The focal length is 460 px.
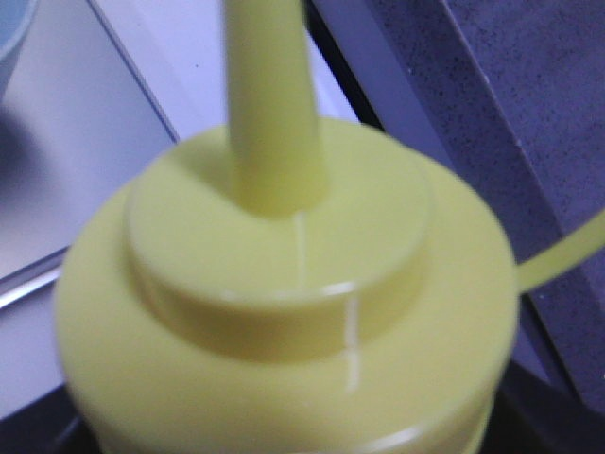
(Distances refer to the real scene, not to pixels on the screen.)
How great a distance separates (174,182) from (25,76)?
0.156 meters

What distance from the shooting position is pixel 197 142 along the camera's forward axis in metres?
0.071

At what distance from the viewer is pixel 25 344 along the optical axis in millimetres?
189

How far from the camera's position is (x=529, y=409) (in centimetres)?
6.3

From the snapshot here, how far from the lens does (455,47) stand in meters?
0.262

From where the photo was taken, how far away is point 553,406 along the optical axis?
0.064 meters

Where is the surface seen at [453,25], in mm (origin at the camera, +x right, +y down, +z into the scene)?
(84, -105, 258)

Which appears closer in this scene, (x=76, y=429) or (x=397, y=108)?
(x=76, y=429)

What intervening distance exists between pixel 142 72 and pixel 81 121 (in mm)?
72

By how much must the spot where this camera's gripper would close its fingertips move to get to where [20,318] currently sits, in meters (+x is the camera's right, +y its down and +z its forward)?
(-0.115, 0.009, 0.072)

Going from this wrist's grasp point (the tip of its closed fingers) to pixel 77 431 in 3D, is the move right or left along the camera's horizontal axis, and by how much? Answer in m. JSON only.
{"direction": "left", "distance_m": 0.031}

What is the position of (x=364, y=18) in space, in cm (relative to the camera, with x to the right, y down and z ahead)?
(4.1, -12.6, 29.8)

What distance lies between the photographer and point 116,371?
5.2 cm

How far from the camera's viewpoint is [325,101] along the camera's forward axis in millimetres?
326

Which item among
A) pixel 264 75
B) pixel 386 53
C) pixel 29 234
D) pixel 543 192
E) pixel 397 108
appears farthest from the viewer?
pixel 397 108

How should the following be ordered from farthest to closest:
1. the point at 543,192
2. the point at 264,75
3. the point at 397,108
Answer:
the point at 397,108, the point at 543,192, the point at 264,75

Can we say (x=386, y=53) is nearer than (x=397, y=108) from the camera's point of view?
Yes

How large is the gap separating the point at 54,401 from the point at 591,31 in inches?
17.58

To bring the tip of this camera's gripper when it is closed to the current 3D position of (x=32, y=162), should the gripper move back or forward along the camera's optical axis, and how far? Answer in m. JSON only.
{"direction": "forward", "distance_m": 0.059}

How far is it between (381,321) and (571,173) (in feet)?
0.937

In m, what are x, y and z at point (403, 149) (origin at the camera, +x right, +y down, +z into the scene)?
(0.015, -0.010, 0.068)

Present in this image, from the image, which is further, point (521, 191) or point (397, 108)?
point (397, 108)

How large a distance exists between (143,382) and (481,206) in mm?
53

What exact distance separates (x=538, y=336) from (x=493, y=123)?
165mm

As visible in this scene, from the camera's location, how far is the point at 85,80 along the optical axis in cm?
19.4

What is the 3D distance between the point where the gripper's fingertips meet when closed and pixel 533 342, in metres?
0.283

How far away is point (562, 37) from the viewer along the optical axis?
33.8 centimetres
